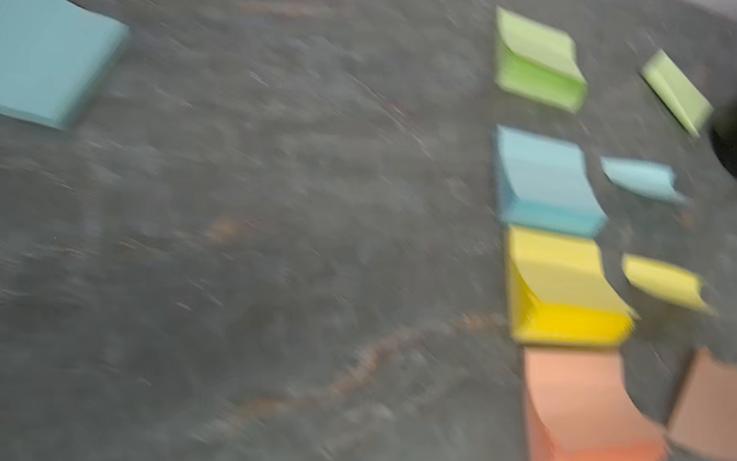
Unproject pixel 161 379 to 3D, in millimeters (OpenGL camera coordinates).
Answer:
(-100, -71, -273)

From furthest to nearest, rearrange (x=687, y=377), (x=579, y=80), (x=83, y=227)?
(x=579, y=80)
(x=687, y=377)
(x=83, y=227)

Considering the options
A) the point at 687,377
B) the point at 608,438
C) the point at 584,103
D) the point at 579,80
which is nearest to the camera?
the point at 608,438

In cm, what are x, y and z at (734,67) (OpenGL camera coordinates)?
(44.4, 18.9, -51.7)

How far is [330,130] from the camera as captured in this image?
356 millimetres

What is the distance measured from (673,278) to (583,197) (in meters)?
0.101

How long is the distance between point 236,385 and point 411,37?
0.284 meters

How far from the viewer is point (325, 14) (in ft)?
1.310

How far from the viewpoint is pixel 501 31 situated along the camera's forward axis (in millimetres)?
419

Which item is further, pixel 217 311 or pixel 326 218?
pixel 326 218

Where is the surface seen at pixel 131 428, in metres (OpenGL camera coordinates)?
(-0.110, -0.090, -0.262)

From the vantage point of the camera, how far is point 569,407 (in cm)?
28.7

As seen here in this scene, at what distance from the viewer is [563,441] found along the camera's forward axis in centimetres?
25.5

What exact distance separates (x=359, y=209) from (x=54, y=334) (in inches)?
6.62

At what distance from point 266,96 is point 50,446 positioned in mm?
219

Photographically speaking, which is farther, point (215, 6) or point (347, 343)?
point (215, 6)

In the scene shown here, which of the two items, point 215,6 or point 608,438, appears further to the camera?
point 215,6

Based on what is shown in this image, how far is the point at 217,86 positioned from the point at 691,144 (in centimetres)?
43.2

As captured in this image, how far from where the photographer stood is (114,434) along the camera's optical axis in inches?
10.23

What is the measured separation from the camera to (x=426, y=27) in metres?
0.420

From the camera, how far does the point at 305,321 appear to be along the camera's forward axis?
297 mm

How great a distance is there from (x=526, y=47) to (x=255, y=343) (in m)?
0.315

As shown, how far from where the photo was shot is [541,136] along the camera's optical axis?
398mm
